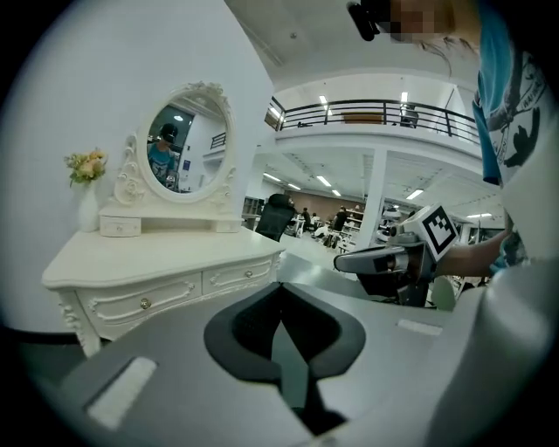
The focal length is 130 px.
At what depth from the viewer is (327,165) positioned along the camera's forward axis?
361.4cm

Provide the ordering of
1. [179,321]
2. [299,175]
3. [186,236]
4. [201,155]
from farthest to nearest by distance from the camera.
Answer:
[299,175] > [201,155] > [186,236] > [179,321]

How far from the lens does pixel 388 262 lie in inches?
5.90

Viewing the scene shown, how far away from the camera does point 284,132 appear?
274.6 centimetres

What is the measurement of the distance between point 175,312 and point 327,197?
5.597 m

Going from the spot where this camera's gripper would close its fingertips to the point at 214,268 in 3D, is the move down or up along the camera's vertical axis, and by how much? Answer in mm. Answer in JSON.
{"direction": "down", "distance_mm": 116}

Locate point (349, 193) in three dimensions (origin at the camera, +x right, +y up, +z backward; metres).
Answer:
(2.711, 1.117, -4.824)

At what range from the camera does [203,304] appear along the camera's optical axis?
41.3 cm

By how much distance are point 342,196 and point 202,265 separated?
5.500 metres

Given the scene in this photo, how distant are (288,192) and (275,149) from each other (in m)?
2.538

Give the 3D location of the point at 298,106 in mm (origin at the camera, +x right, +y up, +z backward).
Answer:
(485, 3275, -3050)

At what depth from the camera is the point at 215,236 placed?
2.144ft

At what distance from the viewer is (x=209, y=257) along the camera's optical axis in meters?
0.432

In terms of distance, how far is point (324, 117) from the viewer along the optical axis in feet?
8.177

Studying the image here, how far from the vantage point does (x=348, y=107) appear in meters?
2.122

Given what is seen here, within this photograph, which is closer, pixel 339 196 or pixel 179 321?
pixel 179 321

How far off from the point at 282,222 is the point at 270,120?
286.2cm

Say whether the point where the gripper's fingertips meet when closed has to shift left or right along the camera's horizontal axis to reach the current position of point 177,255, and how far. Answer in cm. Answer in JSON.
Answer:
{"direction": "left", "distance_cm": 35.6}

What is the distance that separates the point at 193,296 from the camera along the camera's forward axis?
1.258ft

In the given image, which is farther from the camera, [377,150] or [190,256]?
[377,150]

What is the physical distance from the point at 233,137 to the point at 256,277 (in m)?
0.833

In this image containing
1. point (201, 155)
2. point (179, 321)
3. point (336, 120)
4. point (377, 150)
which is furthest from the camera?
point (336, 120)

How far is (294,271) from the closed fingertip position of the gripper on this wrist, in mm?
2104

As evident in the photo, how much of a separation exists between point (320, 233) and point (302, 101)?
15.255 ft

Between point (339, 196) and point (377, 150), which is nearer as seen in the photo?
point (377, 150)

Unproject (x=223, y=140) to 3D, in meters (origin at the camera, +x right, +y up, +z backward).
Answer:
(-0.361, 0.508, -0.707)

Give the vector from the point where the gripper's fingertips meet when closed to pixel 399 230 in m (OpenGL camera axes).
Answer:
(0.194, 0.037, -0.071)
